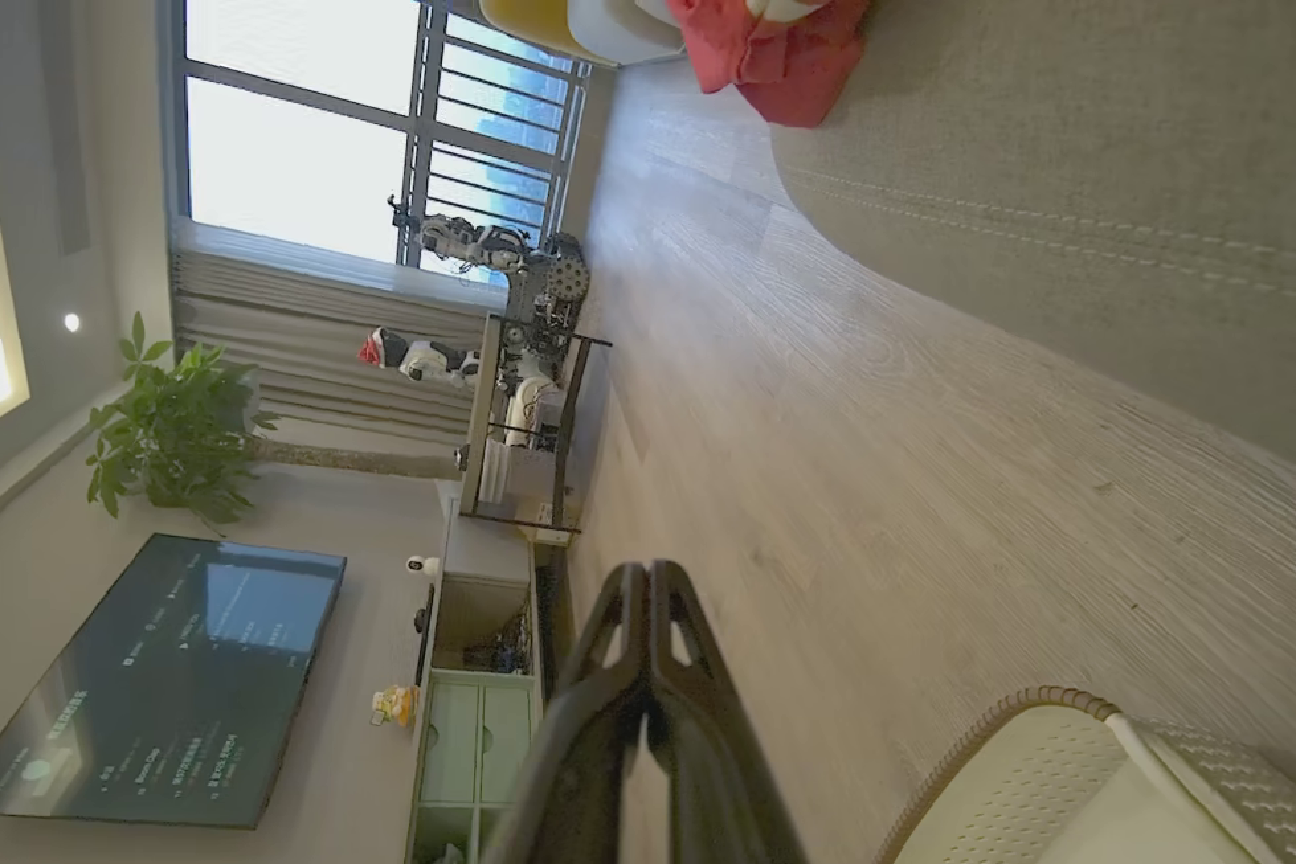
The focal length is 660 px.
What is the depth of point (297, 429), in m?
3.403
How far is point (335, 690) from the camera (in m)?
2.321
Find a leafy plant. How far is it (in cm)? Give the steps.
Location: (175, 454)
Endpoints: (152, 504), (216, 348)
Span in the image = √((216 − 152)² + (504 − 348)²) = 169 px
Physical span ≈ 81.2 cm
Depth = focal length × physical span / span in the image = 660 × 81.2 / 169 = 317.1 cm
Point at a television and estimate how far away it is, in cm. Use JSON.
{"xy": [146, 736], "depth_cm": 205.8}
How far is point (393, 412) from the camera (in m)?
3.813
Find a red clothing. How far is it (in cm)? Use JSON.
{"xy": [786, 61], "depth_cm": 34.0}
